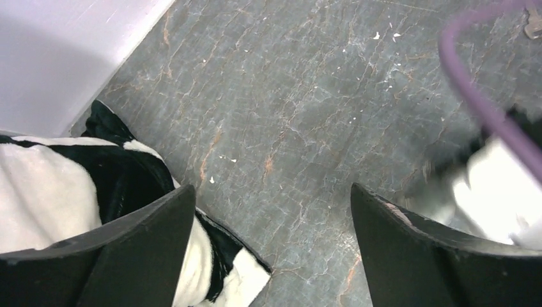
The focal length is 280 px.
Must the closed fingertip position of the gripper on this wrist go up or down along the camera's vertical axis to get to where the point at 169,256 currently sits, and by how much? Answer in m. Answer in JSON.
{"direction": "down", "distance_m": 0.023}

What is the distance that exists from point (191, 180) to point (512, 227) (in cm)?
39.1

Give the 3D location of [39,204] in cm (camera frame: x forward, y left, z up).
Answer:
(23.9, 20.6, -4.4)

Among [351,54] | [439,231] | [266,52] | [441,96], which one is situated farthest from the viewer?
[266,52]

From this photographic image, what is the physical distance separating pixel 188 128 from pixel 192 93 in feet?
0.205

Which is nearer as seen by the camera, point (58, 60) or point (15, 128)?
point (58, 60)

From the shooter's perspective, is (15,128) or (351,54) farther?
(15,128)

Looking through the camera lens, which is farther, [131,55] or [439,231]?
[131,55]

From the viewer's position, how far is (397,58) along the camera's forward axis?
0.360 m

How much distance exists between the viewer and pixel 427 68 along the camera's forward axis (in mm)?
346

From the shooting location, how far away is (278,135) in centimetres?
40.1

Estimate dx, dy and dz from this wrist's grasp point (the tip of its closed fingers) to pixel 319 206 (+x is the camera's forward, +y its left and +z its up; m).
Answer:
(0.216, -0.060, -0.051)

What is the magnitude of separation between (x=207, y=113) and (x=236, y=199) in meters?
0.150

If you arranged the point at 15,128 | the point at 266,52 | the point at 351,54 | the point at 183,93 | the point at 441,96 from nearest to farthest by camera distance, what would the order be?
the point at 441,96 < the point at 351,54 < the point at 266,52 < the point at 183,93 < the point at 15,128

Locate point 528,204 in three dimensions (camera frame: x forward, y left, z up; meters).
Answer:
(0.155, -0.143, -0.029)

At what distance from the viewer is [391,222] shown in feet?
0.320

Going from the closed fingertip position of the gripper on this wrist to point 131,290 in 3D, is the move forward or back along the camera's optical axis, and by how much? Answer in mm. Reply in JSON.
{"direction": "back", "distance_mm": 65}

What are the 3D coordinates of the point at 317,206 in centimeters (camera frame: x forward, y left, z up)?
(36.6, -5.6, -6.9)

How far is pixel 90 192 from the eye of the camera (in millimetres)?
290

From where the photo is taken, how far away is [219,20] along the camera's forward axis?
0.473 m

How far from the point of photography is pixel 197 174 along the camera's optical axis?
43.8 centimetres

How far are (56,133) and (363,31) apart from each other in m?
0.627

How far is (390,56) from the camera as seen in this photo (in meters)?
0.364

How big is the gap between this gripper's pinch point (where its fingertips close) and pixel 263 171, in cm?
25.2

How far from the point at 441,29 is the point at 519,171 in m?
0.239

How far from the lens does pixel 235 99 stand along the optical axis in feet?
1.432
